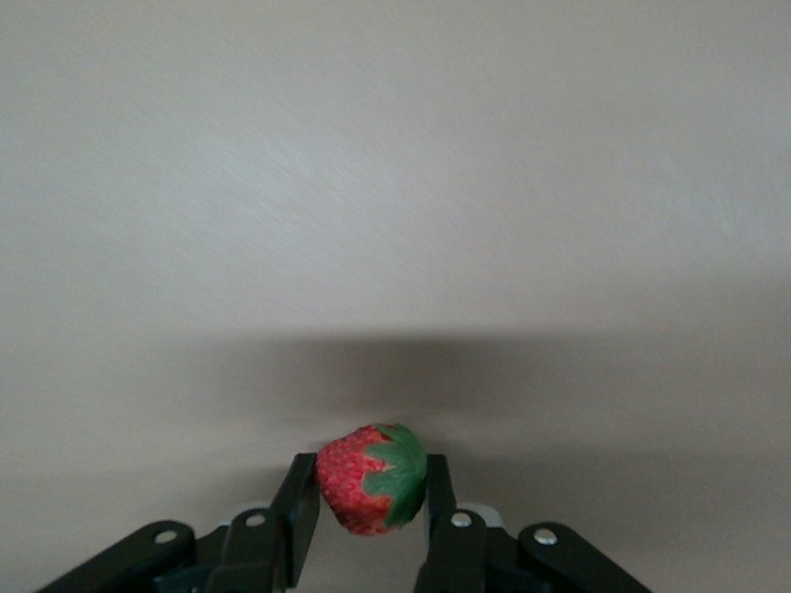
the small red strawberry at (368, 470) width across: 3 cm
